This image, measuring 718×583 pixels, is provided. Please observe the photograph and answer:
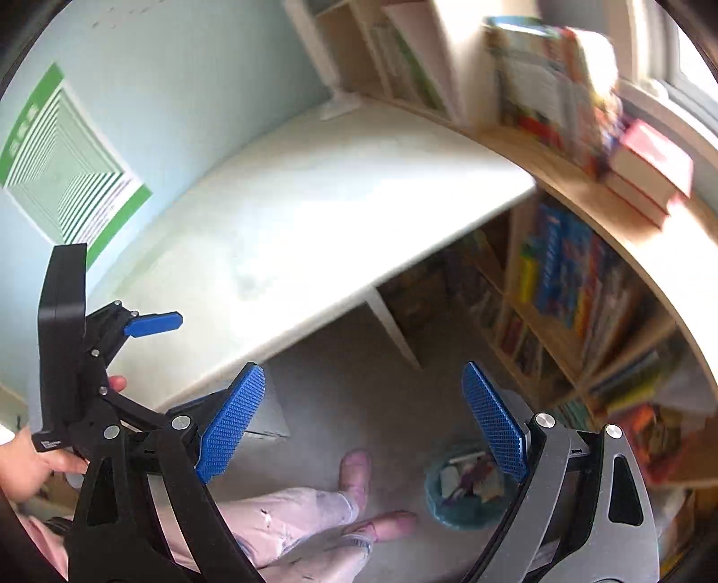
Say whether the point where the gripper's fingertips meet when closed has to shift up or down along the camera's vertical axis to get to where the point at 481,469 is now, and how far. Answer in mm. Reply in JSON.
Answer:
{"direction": "down", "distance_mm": 475}

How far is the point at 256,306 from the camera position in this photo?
309 mm

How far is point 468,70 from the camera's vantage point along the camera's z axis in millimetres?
282

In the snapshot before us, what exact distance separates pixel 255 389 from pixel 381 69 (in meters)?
0.64

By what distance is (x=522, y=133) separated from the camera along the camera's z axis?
1.099ft

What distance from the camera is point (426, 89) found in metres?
0.40

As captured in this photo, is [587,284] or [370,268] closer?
[370,268]

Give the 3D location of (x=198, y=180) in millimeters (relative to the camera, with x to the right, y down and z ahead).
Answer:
(-513, -352, 701)

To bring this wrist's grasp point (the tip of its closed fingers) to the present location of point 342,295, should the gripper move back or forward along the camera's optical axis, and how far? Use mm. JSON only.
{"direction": "forward", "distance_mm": 149}

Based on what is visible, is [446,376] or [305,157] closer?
[305,157]

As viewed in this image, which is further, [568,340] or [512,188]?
[568,340]

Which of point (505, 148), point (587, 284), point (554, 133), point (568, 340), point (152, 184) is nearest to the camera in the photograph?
point (554, 133)

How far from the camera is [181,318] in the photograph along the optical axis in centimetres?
21.7

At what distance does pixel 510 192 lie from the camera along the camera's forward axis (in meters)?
0.27

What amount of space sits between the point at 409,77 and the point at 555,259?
44.6 cm

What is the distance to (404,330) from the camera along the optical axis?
97.2cm

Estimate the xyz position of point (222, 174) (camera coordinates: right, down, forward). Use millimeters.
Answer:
(-375, -317, 624)

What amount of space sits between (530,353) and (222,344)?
2.591ft

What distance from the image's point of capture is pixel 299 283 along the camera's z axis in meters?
0.30

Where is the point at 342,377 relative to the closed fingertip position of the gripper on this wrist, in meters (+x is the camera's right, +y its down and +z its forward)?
(-0.077, 0.295, 0.902)

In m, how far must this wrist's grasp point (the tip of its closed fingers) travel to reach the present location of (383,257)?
0.17

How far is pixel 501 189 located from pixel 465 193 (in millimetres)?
46

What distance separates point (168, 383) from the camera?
11.75 inches

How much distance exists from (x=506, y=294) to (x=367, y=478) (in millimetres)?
742

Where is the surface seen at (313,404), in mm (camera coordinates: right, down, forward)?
(-192, 441, 1010)

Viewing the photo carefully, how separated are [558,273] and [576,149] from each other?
254 mm

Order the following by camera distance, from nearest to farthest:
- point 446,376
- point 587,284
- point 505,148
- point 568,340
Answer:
point 505,148, point 587,284, point 568,340, point 446,376
